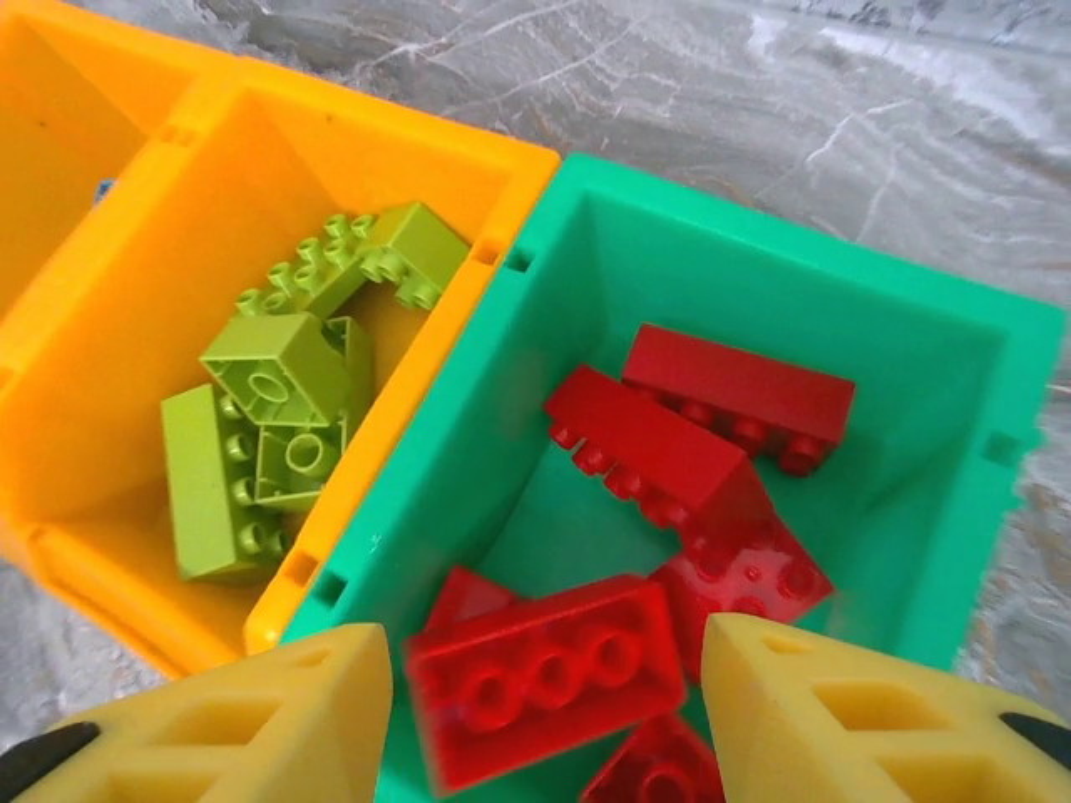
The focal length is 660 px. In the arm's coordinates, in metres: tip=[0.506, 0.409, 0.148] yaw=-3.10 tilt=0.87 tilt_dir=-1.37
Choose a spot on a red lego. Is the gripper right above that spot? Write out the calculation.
Red lego: pixel (519, 685)
Where the gripper would land: (598, 664)
Gap right in the image: about -0.018 m
Gap up in the image: about -0.004 m
Image right, in the arm's axes = (cos(yaw), sin(yaw)) = (cos(-3.10), sin(-3.10)) = (-0.999, -0.042)
Image up, in the arm's axes = (-sin(yaw), cos(yaw)) = (0.042, -0.999)
Move = gap right * image right + gap up * image up = -0.018 * (-0.999, -0.042) + (-0.004) * (0.042, -0.999) = (0.018, 0.005) m
Target = tip + move = (0.506, 0.409) + (0.018, 0.005) = (0.524, 0.414) m
Distance to move = sqrt(0.018^2 + 0.005^2) = 0.019 m
Lined up (within 0.02 m)? 0.019 < 0.02, so yes
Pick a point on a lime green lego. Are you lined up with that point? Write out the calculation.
Lime green lego: pixel (228, 539)
Where the gripper would land: (598, 664)
Gap right in the image: about -0.113 m
Gap up in the image: about 0.039 m
Image right, in the arm's axes = (cos(yaw), sin(yaw)) = (cos(-3.10), sin(-3.10)) = (-0.999, -0.042)
Image up, in the arm's axes = (-sin(yaw), cos(yaw)) = (0.042, -0.999)
Move = gap right * image right + gap up * image up = -0.113 * (-0.999, -0.042) + 0.039 * (0.042, -0.999) = (0.115, -0.034) m
Target = tip + move = (0.506, 0.409) + (0.115, -0.034) = (0.621, 0.375) m
Distance to move = sqrt(0.115^2 + (-0.034)^2) = 0.120 m
Lined up (within 0.02 m)? 0.120 >= 0.02, so no
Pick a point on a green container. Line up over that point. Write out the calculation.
Green container: pixel (949, 358)
Where the gripper would land: (598, 664)
Gap right in the image: about 0.086 m
Gap up in the image: about 0.061 m
Image right, in the arm's axes = (cos(yaw), sin(yaw)) = (cos(-3.10), sin(-3.10)) = (-0.999, -0.042)
Image up, in the arm's axes = (-sin(yaw), cos(yaw)) = (0.042, -0.999)
Move = gap right * image right + gap up * image up = 0.086 * (-0.999, -0.042) + 0.061 * (0.042, -0.999) = (-0.083, -0.065) m
Target = tip + move = (0.506, 0.409) + (-0.083, -0.065) = (0.423, 0.344) m
Distance to move = sqrt((-0.083)^2 + (-0.065)^2) = 0.105 m
Lined up before moving (within 0.02 m)? 0.105 >= 0.02, so no
